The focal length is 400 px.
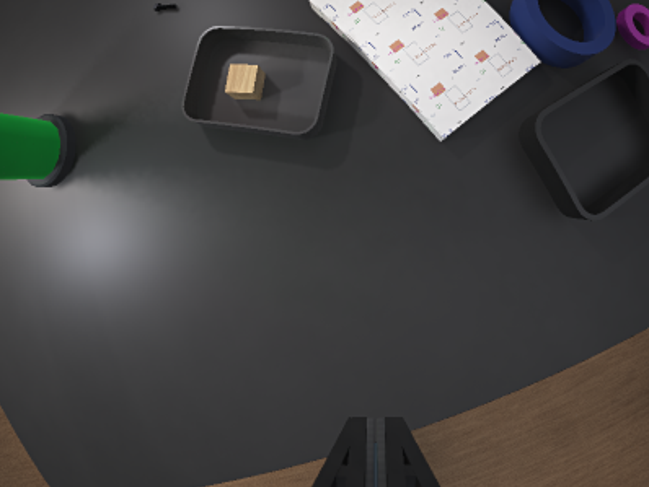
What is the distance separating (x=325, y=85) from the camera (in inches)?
13.53

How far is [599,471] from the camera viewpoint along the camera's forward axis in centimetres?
121.8

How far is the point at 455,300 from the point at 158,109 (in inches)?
14.68

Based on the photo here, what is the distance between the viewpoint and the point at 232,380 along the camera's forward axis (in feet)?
1.382

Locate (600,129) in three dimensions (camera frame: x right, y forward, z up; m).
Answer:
(0.285, 0.342, 0.129)

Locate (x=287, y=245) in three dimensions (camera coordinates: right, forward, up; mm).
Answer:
(-36, 397, -1)

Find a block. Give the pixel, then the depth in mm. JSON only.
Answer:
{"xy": [245, 82], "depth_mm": 355}

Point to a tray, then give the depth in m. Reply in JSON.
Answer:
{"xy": [282, 80], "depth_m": 0.378}

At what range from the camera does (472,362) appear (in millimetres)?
387

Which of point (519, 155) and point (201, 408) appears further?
point (201, 408)

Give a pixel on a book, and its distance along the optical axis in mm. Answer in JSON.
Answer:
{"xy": [424, 33], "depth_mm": 340}

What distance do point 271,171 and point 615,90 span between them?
0.379 meters

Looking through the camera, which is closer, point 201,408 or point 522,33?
point 522,33

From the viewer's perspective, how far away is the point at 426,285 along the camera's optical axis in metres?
0.385

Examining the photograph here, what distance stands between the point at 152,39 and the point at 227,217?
0.229 m

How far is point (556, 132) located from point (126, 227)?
46.9 cm

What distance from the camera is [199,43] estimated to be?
0.354 m

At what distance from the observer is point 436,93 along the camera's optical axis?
345 millimetres

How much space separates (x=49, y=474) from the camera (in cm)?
49.0
